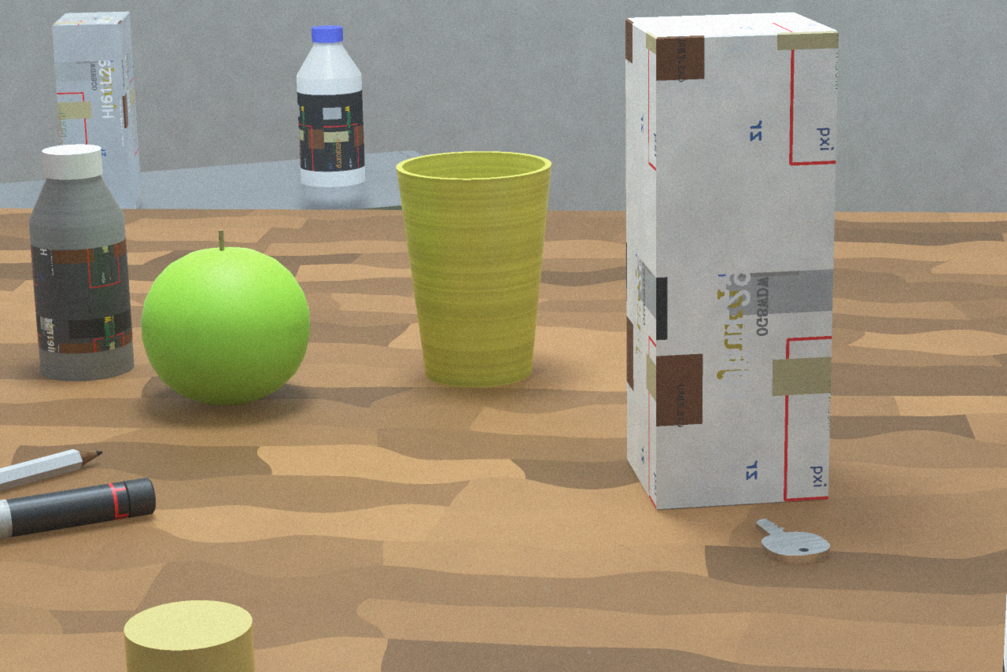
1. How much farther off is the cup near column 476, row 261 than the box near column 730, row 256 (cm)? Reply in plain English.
Around 18.3 centimeters deeper.
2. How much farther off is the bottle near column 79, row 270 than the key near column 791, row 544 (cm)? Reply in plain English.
Around 24.4 centimeters deeper.
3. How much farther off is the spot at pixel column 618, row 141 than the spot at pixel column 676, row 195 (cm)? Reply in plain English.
Around 341.8 centimeters deeper.
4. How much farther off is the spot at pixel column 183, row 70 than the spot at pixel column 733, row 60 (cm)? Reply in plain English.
Around 383.1 centimeters deeper.
